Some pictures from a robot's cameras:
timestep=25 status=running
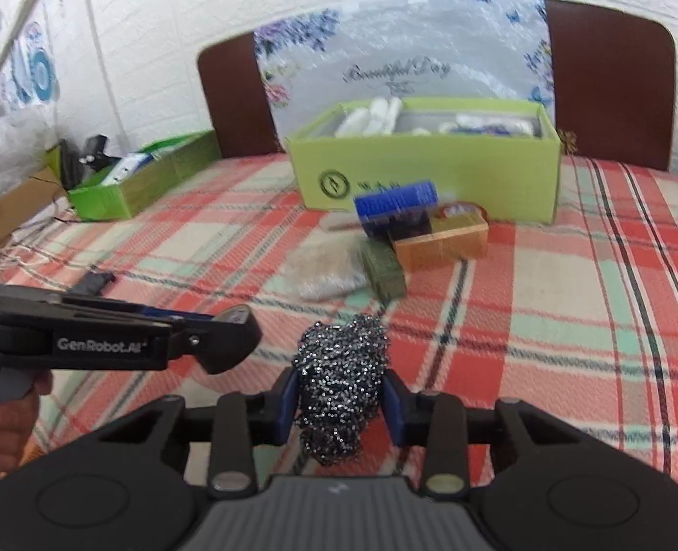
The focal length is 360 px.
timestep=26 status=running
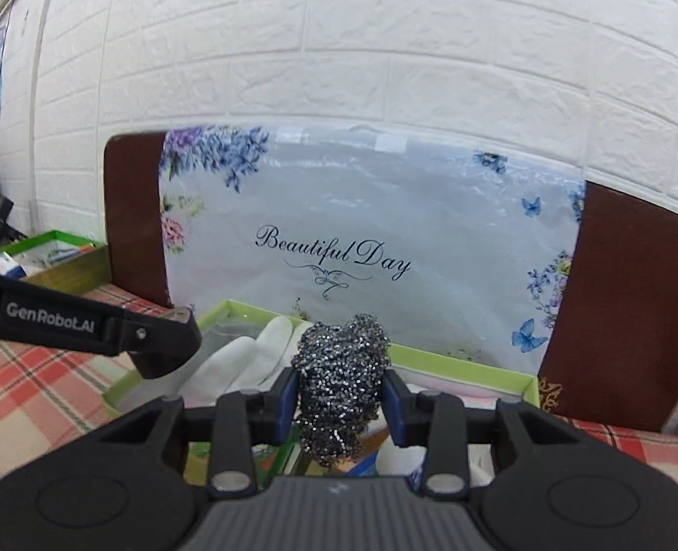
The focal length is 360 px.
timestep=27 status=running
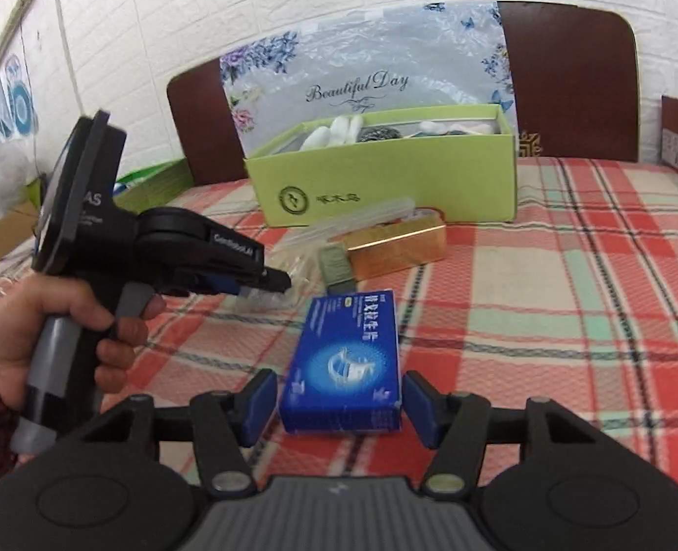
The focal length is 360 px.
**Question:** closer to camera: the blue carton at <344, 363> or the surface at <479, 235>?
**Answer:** The blue carton at <344, 363> is the nearer one.

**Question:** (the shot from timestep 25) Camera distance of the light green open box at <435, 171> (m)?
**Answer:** Around 0.328 meters.

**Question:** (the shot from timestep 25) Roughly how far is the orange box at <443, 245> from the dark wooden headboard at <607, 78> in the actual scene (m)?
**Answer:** Close to 0.402 meters.

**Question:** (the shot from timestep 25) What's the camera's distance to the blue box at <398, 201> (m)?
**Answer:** Looks like 0.236 meters.

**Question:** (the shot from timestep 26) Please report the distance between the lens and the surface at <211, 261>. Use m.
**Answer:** The surface at <211, 261> sits about 0.434 meters away.

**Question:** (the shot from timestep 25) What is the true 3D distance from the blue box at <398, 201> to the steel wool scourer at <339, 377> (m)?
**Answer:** The distance is about 0.145 meters.

